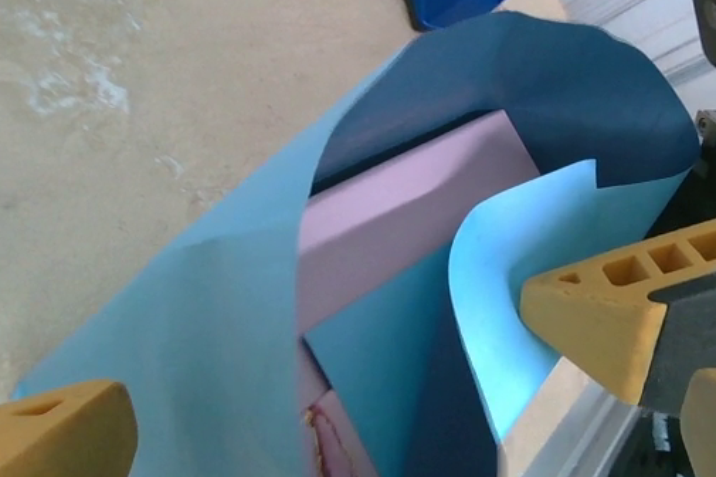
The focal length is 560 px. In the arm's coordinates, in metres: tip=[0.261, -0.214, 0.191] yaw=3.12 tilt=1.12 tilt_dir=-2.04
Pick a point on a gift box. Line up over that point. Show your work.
Gift box: pixel (329, 364)
Going straight down, the gripper lands at: (97, 446)
Offset right in the image ~ 0.021 m
Offset up in the image ~ 0.015 m
Image right, in the arm's axes = (cos(yaw), sin(yaw)) = (cos(3.12), sin(3.12)) = (-1.000, 0.022)
Image up, in the arm's axes = (-sin(yaw), cos(yaw)) = (-0.022, -1.000)
Move = offset right * image right + offset up * image up = 0.021 * (-1.000, 0.022) + 0.015 * (-0.022, -1.000) = (-0.021, -0.015) m
Goal = tip + move = (0.261, -0.214) + (-0.021, -0.015) = (0.240, -0.229) m
Distance to move = sqrt((-0.021)**2 + (-0.015)**2) = 0.026 m
Lined up to begin with (within 0.02 m)? 0.026 >= 0.02, so no
